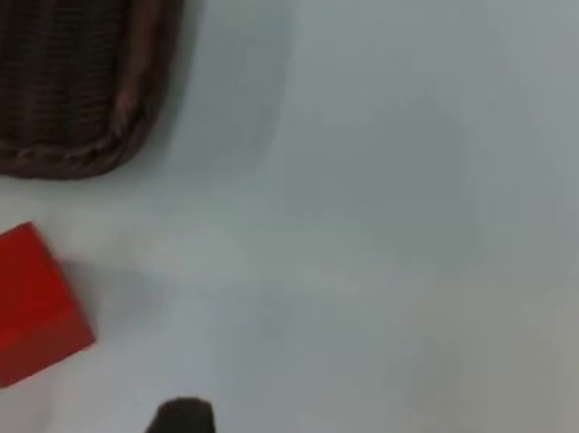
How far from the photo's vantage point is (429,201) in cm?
48.2

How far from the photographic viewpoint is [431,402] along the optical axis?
437mm

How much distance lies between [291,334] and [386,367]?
46 millimetres

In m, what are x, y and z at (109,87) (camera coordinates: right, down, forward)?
(-0.093, -0.067, 0.495)

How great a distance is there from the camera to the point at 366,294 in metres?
0.461

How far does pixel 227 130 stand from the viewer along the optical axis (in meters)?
0.503

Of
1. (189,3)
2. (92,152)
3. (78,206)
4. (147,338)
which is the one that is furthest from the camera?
(189,3)

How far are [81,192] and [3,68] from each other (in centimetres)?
8.0

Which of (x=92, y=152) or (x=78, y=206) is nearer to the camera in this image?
(x=92, y=152)

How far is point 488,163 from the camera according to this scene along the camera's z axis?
19.29 inches

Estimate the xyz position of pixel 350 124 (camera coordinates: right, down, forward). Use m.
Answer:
(0.032, -0.048, 0.503)

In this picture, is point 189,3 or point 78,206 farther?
point 189,3

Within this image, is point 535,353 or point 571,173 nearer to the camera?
point 535,353

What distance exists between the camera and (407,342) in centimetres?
45.0

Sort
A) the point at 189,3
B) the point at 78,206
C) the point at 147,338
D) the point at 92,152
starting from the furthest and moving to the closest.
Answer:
the point at 189,3
the point at 78,206
the point at 147,338
the point at 92,152

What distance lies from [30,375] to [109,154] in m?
0.112

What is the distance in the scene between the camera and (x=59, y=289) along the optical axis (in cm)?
41.5

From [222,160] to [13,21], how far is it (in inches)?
5.47

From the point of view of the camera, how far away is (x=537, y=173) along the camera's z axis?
0.487 meters

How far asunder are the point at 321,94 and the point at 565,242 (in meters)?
0.145

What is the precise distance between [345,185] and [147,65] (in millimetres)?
117

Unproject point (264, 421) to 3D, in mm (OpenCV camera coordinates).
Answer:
(-11, 92, 435)

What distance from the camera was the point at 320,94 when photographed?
0.511 m
